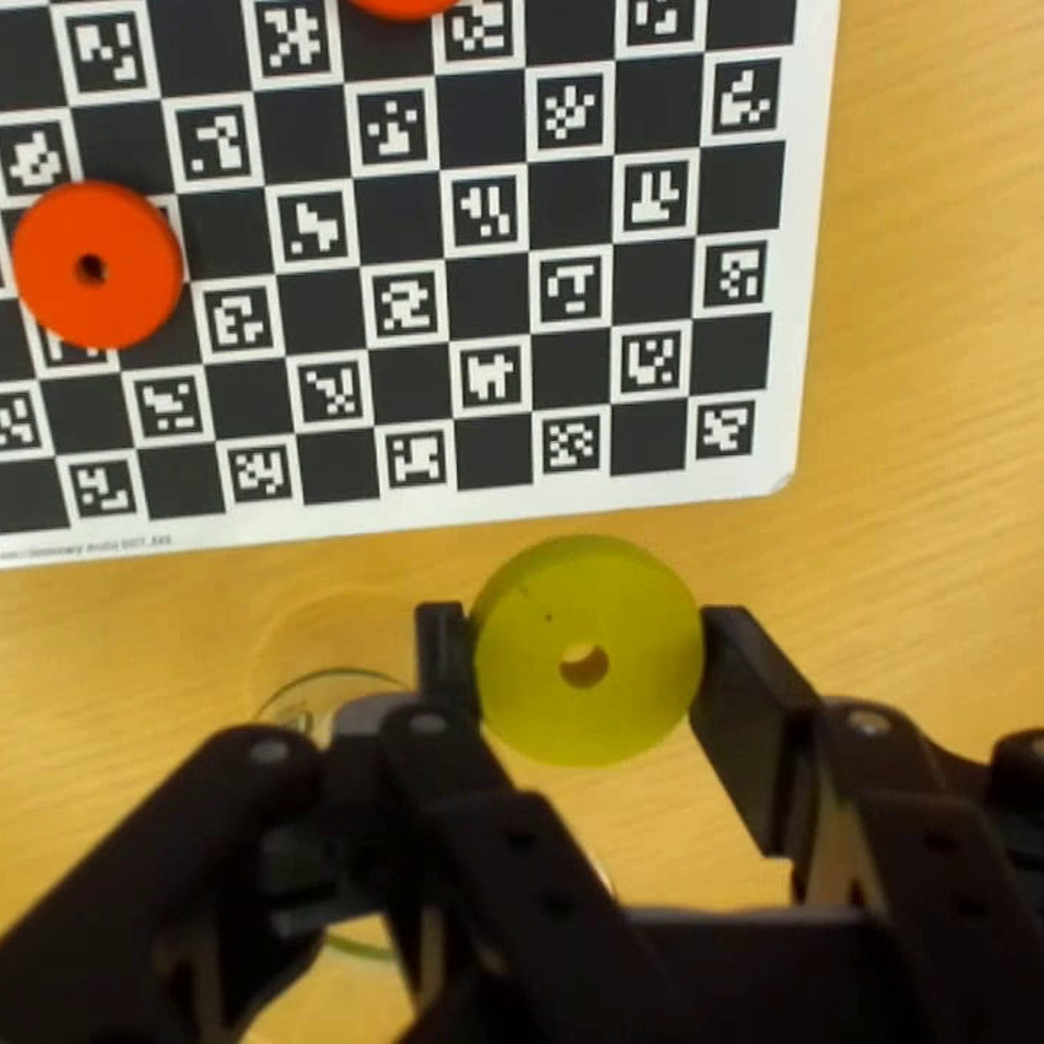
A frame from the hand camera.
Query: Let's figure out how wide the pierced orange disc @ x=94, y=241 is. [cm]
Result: about 3.6 centimeters
